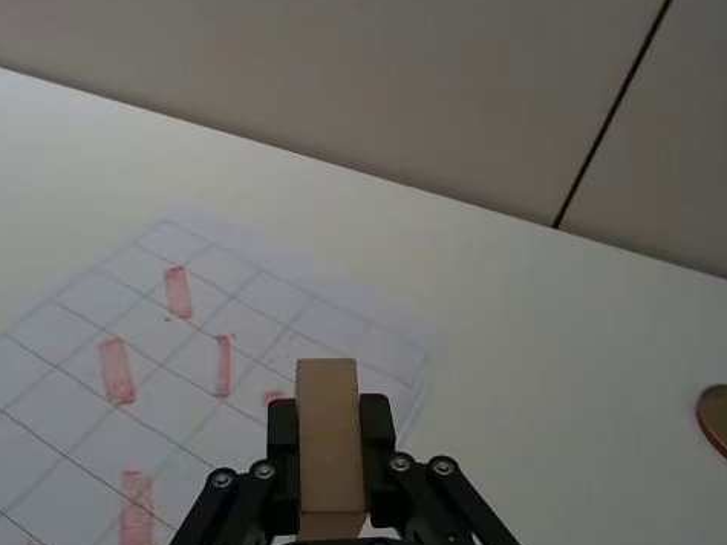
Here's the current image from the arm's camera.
Depth estimate for the stamp located at (328, 446), please. A rough figure will do.
Roughly 16 cm.

Can you tell me whether the paper located at (8, 415) or pixel (259, 479) is closer to the camera?
Pixel (259, 479).

Is pixel (462, 381) less than 74 cm away from where the picture was taken?
Yes.

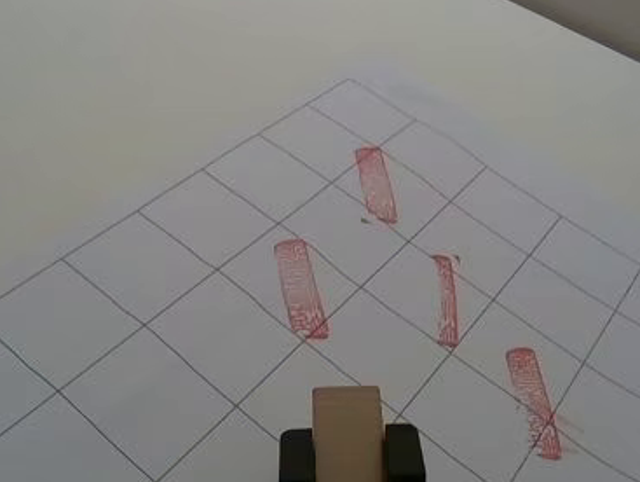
Depth estimate for the stamp located at (349, 467), please. A rough figure will do.
Roughly 16 cm.

Is pixel (37, 344) less than 11 cm away from where the picture was taken?
No.

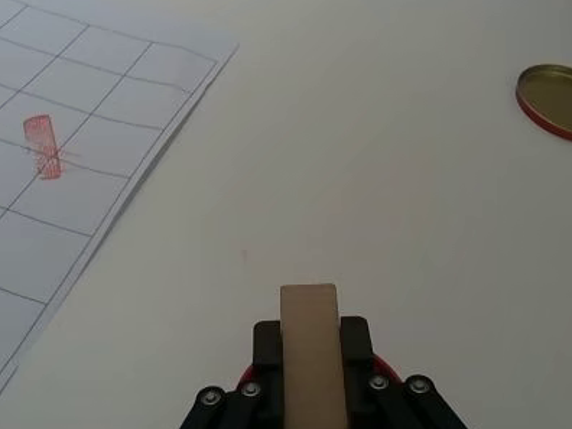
Depth estimate for pixel (250, 305), please. A rough figure will do.
Roughly 25 cm.

Is pixel (135, 243) less than 20 cm away from where the picture was taken?
No.

